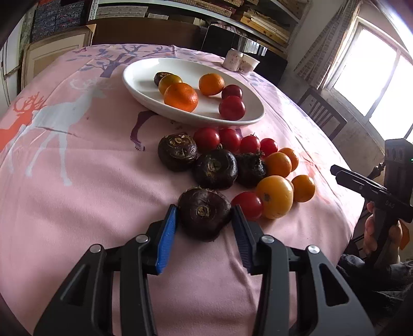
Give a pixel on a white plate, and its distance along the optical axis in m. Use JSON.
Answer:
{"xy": [145, 85], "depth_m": 0.228}

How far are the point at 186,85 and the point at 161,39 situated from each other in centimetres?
115.4

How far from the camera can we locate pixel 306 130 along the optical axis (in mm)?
392

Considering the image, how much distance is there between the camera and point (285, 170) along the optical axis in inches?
6.75

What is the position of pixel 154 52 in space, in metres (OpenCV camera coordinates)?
(-0.176, -0.413, 0.423)

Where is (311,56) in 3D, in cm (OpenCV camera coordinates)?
(108.8, -115.4, 101.6)

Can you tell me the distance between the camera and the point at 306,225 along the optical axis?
159 millimetres

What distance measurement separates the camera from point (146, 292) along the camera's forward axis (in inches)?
1.79

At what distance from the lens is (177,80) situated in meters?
0.207

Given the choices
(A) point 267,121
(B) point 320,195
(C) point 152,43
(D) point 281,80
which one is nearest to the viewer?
(B) point 320,195

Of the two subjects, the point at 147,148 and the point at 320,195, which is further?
the point at 320,195

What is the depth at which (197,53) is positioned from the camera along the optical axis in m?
0.573

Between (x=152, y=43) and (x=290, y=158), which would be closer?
(x=290, y=158)

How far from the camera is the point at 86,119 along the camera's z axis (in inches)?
6.06

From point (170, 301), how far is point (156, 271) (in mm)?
43

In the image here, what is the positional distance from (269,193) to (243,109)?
14.1 centimetres

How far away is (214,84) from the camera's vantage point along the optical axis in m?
0.245

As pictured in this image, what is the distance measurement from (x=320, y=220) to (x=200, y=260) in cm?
17.7
